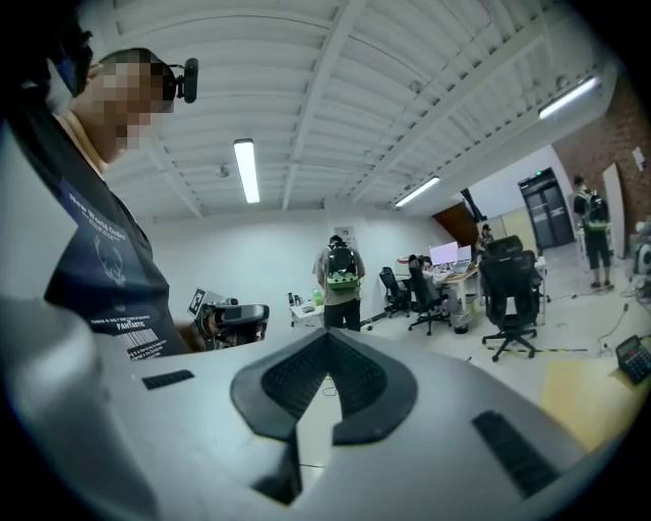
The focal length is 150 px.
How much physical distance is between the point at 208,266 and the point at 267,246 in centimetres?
119.1

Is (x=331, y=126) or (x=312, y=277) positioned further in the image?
(x=312, y=277)

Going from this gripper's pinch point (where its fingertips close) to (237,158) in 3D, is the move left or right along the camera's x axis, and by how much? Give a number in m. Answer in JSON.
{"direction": "left", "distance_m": 0.911}

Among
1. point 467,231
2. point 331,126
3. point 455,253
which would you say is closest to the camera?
point 331,126

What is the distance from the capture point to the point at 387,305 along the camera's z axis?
11.098ft

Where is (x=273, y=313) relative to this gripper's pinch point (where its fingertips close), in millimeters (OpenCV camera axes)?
(-978, 1024, 2560)

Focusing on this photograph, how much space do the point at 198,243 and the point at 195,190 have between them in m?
0.995

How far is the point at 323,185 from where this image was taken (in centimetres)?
296.1

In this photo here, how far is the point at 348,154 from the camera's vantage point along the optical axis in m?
2.156

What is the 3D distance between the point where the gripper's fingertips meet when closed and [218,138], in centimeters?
229.6

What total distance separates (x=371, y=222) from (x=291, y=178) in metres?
2.344

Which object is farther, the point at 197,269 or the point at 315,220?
the point at 315,220

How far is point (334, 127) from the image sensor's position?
63.60 inches

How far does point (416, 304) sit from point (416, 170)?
8.935 ft

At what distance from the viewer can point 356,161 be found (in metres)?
2.351

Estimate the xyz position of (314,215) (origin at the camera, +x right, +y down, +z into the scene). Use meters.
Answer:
(-0.252, -0.912, 3.350)

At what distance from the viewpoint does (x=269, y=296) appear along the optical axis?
8.868 feet

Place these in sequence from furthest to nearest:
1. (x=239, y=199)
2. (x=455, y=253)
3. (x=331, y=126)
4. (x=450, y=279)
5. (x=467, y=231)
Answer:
(x=467, y=231) → (x=239, y=199) → (x=455, y=253) → (x=450, y=279) → (x=331, y=126)

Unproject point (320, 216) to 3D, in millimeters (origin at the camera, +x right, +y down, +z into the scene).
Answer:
(-117, -899, 3390)

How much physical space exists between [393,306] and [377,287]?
0.589 meters

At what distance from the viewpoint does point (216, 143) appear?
1.396 m

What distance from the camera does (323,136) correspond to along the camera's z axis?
174.4 centimetres

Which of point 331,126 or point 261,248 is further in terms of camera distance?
point 261,248

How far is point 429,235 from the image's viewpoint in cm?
461.5

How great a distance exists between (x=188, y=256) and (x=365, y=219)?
3977mm

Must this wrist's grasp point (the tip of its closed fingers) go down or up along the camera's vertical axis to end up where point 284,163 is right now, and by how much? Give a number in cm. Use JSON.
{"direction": "up", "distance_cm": 137.0}

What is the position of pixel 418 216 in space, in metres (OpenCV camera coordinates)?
(3.061, -1.319, 4.550)
